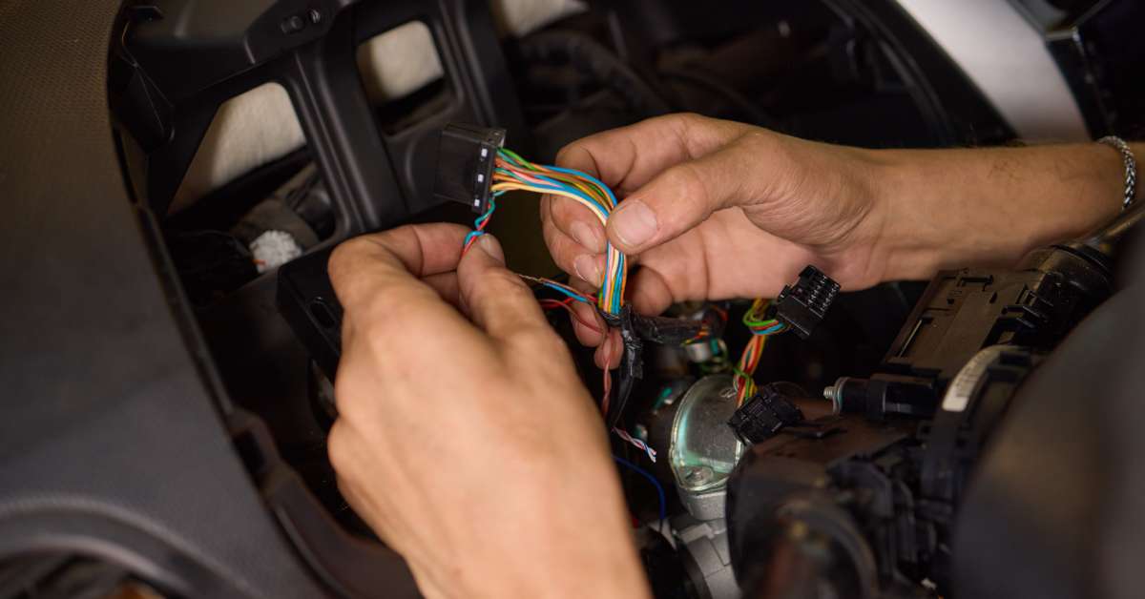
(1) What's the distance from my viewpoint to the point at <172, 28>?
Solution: About 40.0 centimeters.
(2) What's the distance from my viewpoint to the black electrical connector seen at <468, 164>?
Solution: About 38.2 centimeters.
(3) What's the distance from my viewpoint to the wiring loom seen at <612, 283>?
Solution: About 38.8 centimeters.
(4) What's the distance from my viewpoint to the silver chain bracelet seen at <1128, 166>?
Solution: About 49.6 centimeters.
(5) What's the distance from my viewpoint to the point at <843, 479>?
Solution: About 32.3 centimeters.
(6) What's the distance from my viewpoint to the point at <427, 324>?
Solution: About 32.7 centimeters.
